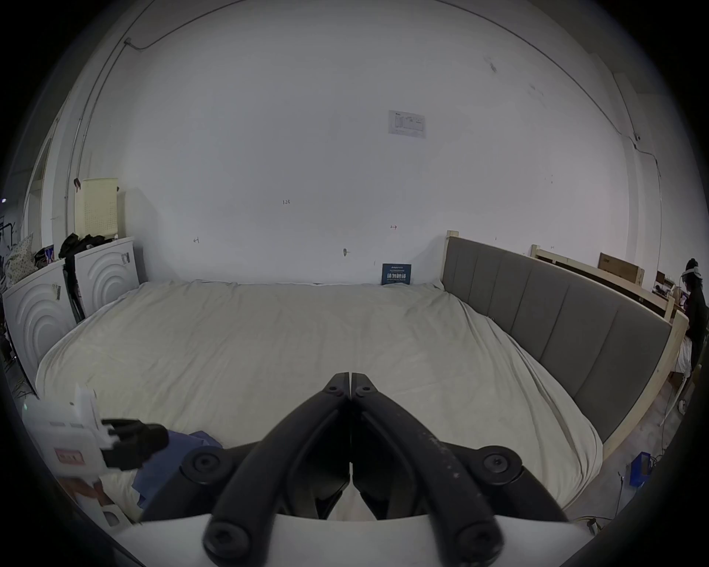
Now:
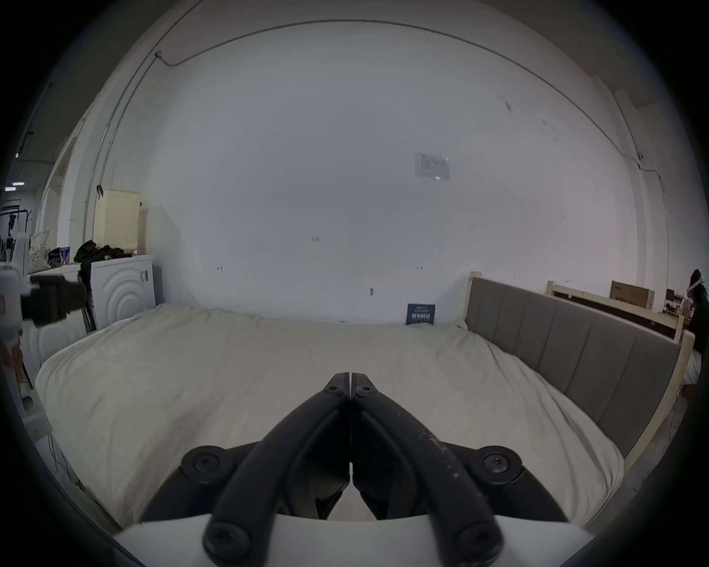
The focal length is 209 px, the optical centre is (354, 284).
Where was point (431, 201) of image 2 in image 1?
[404, 159]
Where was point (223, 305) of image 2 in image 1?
[203, 276]
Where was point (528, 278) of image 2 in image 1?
[510, 240]
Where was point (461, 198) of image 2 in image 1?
[437, 156]
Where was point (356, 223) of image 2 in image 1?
[327, 184]
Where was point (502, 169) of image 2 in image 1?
[483, 129]
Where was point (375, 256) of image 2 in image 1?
[347, 216]
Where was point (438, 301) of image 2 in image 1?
[413, 261]
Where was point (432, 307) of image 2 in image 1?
[408, 267]
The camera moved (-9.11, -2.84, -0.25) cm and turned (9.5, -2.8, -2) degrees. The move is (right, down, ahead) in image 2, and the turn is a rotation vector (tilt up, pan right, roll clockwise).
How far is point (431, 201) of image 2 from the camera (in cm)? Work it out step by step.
In image 1: (404, 159)
Lens distortion: too large to triangulate
Estimated depth: about 112.8 cm
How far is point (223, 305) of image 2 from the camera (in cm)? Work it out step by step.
In image 1: (203, 276)
Lens distortion: too large to triangulate
Estimated depth: about 121.6 cm
